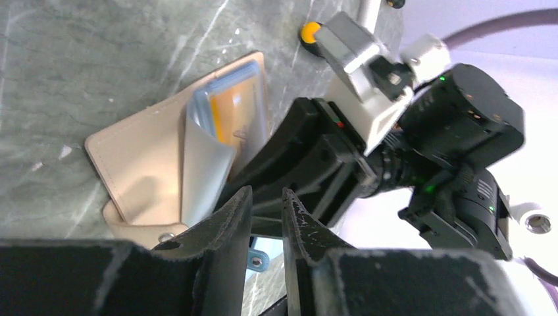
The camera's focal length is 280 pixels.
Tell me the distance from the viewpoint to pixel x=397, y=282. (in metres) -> 0.03 m
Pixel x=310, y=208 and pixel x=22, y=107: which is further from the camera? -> pixel x=310, y=208
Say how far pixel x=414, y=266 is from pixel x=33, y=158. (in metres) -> 0.16 m
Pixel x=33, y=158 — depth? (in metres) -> 0.13 m
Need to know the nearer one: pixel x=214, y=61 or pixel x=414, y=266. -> pixel x=414, y=266
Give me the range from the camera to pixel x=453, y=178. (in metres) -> 0.23 m
